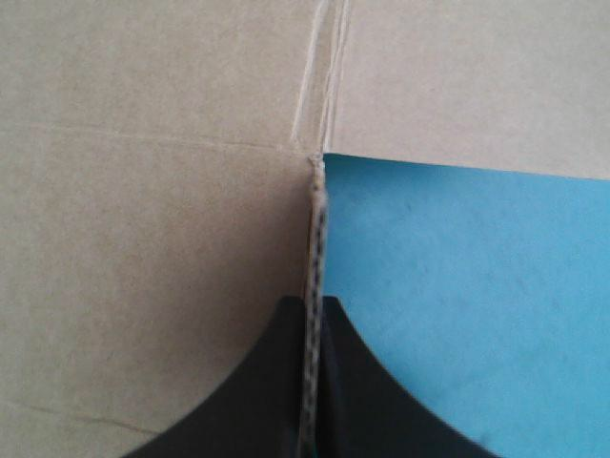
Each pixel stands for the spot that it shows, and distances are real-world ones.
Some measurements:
| line length pixel <275, 385> to pixel <561, 163> | 0.22 m. |
| pixel <377, 376> range from camera | 0.08 m. |
| pixel <231, 387> z-depth | 0.08 m. |
| pixel <328, 393> camera range | 0.08 m. |
| pixel <407, 426> depth estimate | 0.07 m. |
| d_depth(pixel <561, 163>, pixel <340, 442>) | 0.18 m. |
